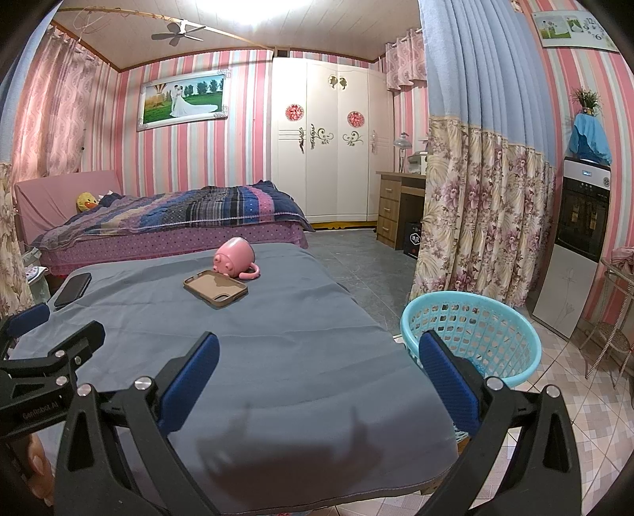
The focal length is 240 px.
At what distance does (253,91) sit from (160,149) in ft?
4.861

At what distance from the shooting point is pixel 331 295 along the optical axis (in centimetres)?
43.6

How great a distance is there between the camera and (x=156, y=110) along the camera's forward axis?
90.87 inches

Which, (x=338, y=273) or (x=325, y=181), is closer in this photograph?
(x=338, y=273)

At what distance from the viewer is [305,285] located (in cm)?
46.8

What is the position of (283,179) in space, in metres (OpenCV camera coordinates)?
(-0.380, -0.913, 2.632)

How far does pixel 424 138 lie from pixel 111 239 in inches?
107.68

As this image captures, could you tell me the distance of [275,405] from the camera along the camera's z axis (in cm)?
22.1

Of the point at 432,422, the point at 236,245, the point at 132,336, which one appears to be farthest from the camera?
the point at 236,245

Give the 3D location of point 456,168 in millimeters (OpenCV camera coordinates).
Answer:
(512, -339, 752)

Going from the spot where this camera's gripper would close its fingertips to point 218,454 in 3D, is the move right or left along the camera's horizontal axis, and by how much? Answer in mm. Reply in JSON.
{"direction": "left", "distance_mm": 91}

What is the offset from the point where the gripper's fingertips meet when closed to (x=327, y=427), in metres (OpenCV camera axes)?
(0.009, 0.126, 0.069)

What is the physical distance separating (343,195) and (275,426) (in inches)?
113.41

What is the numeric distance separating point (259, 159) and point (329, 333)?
3.168 metres

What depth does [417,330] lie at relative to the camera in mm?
412

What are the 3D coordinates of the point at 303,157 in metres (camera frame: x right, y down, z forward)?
(-0.159, -1.166, 2.611)

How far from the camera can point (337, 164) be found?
2.743 m

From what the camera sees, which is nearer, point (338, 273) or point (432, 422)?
point (432, 422)

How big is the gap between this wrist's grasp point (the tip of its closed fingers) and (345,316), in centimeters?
25.5

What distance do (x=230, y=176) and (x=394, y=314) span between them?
2748mm

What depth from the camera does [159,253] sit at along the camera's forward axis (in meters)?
1.222

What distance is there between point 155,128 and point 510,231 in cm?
385.4

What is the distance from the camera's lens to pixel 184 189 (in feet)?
9.376

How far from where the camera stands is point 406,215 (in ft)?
7.081

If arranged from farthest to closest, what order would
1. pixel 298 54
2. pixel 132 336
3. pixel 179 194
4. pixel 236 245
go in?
1. pixel 298 54
2. pixel 179 194
3. pixel 236 245
4. pixel 132 336

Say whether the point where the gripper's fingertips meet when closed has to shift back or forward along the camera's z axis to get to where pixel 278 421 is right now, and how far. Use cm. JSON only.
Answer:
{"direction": "forward", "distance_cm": 7.3}

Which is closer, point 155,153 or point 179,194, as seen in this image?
point 179,194
